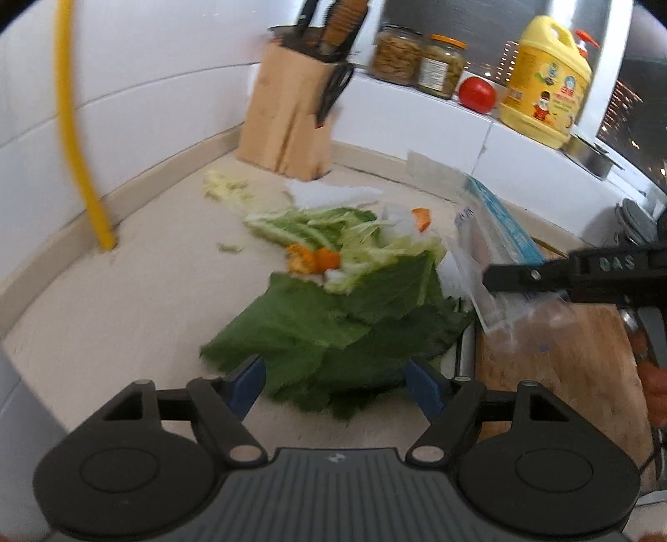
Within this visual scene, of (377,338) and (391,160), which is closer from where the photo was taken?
(377,338)

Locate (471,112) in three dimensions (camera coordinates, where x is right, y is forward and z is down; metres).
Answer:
(0.221, 0.416, -0.287)

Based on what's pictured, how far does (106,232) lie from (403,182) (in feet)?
1.536

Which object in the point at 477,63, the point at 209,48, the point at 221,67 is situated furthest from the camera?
the point at 477,63

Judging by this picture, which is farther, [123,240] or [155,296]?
[123,240]

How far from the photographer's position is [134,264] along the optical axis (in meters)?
0.288

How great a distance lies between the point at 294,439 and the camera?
201 millimetres

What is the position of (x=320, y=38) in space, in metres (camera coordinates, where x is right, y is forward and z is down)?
(-0.020, 0.307, -0.323)

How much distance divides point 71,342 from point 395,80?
0.585m

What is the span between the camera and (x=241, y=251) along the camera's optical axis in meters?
0.330

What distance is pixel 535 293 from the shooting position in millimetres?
162

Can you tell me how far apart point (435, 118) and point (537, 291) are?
404mm

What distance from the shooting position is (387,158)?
50.4 centimetres

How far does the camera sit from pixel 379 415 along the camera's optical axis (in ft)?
0.743

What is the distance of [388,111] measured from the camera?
1.515 feet

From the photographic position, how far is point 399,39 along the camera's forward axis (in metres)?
0.389

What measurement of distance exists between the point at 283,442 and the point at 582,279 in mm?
213
